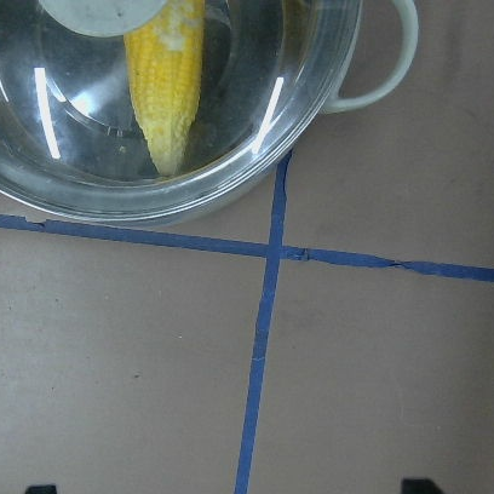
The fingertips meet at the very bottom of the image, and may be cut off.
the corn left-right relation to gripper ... left
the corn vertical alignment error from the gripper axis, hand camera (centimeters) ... up 17.4
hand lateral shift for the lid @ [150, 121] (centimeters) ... left 3.2
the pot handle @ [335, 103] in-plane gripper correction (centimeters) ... right 6.7, then up 13.9
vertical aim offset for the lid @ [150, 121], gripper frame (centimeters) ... up 13.7
